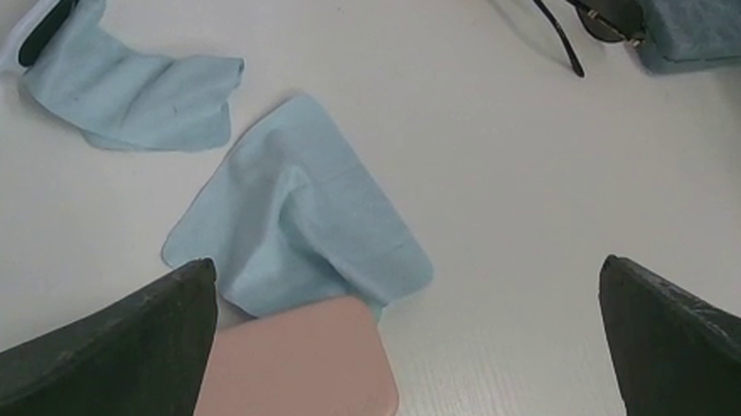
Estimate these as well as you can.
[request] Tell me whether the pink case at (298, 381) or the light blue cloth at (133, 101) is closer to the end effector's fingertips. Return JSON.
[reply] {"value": "pink case"}
